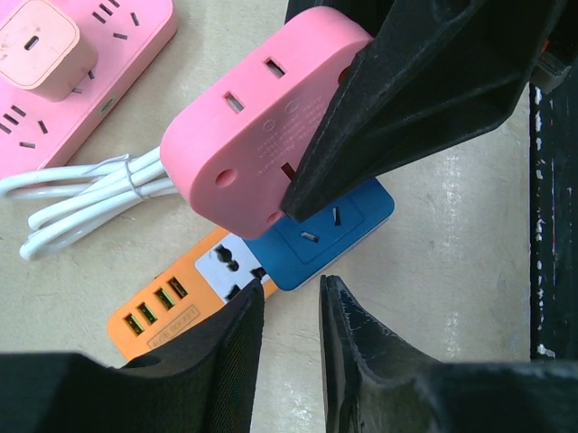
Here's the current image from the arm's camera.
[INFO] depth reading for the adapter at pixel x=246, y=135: 92 millimeters
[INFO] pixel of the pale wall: not found
